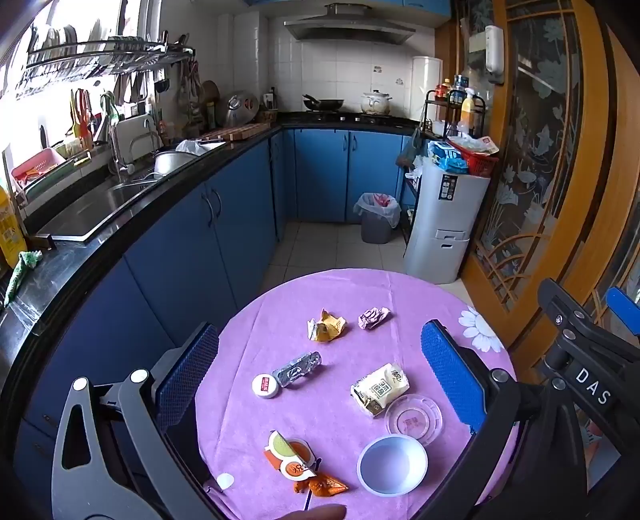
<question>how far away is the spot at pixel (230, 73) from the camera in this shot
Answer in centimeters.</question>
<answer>Looks like 142.8 centimeters.</answer>
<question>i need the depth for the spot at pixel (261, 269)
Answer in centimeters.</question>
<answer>Looks like 130.8 centimeters.</answer>
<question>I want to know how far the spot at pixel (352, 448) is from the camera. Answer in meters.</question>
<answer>I'd estimate 0.255 meters.</answer>
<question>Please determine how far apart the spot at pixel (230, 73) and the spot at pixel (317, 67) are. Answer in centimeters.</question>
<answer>Estimated: 71.1 centimeters.</answer>
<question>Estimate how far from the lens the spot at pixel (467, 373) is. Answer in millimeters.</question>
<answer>Maybe 68 millimeters.</answer>
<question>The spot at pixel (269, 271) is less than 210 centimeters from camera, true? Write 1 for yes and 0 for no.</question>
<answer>1</answer>
